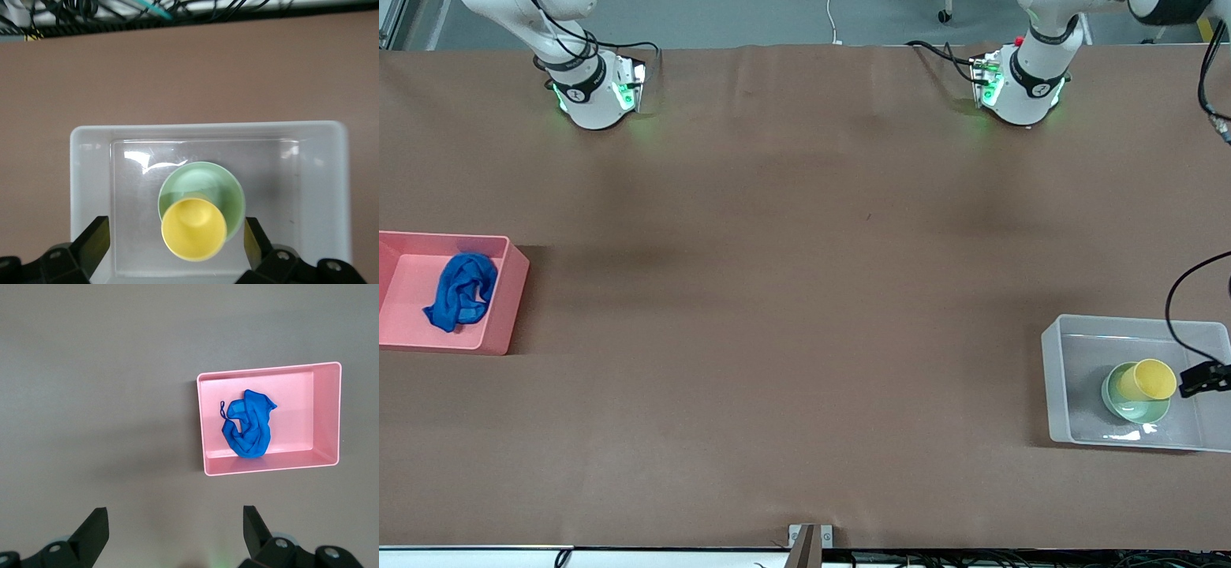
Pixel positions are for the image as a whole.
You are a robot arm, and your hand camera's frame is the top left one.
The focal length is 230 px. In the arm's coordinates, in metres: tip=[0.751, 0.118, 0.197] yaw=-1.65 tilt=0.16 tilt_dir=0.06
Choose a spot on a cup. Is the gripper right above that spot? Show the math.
Cup: at (194, 230)
Spot straight below the gripper: (186, 199)
Offset right in the image ≈ 0.009 m
Offset up in the image ≈ -0.049 m
Image right, in the arm's axes = (cos(yaw), sin(yaw)) = (cos(-1.65), sin(-1.65)) = (-0.079, -0.997)
Image up, in the arm's axes = (-sin(yaw), cos(yaw)) = (0.997, -0.079)
Move = offset right * image right + offset up * image up = 0.009 * (-0.079, -0.997) + (-0.049) * (0.997, -0.079) = (-0.050, -0.005) m
Target = tip + move = (0.751, 0.118) + (-0.050, -0.005) = (0.701, 0.113) m
Length of the move = sqrt((-0.050)^2 + (-0.005)^2) = 0.050 m
Lined up (within 0.02 m)? 0.050 >= 0.02, so no
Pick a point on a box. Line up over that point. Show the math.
Box: at (89, 177)
Spot straight below the gripper: (186, 199)
Offset right in the image ≈ -0.126 m
Offset up in the image ≈ 0.032 m
Image right, in the arm's axes = (cos(yaw), sin(yaw)) = (cos(-1.65), sin(-1.65)) = (-0.079, -0.997)
Image up, in the arm's axes = (-sin(yaw), cos(yaw)) = (0.997, -0.079)
Move = offset right * image right + offset up * image up = -0.126 * (-0.079, -0.997) + 0.032 * (0.997, -0.079) = (0.042, 0.123) m
Target = tip + move = (0.751, 0.118) + (0.042, 0.123) = (0.793, 0.241) m
Length of the move = sqrt(0.042^2 + 0.123^2) = 0.130 m
Lined up already (within 0.02 m)? 0.130 >= 0.02, so no
